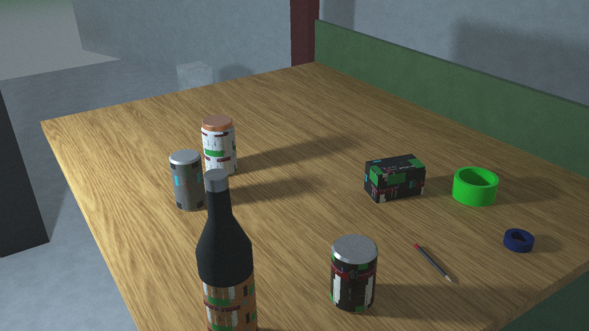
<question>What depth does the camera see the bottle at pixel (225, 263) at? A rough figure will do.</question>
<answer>0.63 m</answer>
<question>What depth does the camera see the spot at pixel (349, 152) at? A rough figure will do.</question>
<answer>1.30 m</answer>
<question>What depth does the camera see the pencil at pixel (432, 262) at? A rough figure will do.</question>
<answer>0.90 m</answer>
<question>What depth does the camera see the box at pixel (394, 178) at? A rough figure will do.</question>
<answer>1.07 m</answer>
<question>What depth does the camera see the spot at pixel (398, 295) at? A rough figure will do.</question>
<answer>0.84 m</answer>
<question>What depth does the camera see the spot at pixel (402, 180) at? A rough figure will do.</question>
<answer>1.08 m</answer>
